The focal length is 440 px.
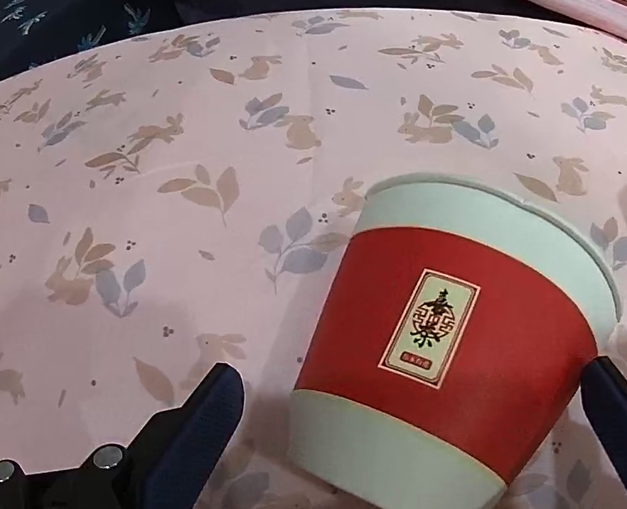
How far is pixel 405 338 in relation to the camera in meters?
0.095

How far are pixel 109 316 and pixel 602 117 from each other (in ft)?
0.808

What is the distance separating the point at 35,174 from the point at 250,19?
0.159 m

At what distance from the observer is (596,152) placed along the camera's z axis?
170mm

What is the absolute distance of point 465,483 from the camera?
3.26 inches

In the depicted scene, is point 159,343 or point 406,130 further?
point 406,130

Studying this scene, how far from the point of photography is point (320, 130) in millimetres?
187

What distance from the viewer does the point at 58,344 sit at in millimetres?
140

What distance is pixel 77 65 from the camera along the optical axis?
0.252m

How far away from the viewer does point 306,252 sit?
15.4cm

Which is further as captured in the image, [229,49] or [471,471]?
[229,49]

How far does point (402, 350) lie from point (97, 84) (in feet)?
0.789

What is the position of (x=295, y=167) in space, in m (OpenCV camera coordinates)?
(-0.008, -0.035, 0.176)

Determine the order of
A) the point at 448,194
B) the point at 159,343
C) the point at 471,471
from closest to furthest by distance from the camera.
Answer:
the point at 471,471 < the point at 448,194 < the point at 159,343

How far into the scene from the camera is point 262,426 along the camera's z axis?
0.124 metres

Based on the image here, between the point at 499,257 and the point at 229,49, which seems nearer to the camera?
the point at 499,257

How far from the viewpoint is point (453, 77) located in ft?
0.666

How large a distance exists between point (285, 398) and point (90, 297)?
0.082 metres

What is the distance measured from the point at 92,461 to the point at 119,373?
0.204 ft

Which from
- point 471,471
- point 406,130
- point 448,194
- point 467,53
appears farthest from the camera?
point 467,53

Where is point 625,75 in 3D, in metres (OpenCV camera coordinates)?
(0.192, -0.116, 0.208)

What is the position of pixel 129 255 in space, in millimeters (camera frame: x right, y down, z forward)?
(-71, 1, 158)

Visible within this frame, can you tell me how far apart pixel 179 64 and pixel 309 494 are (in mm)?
220
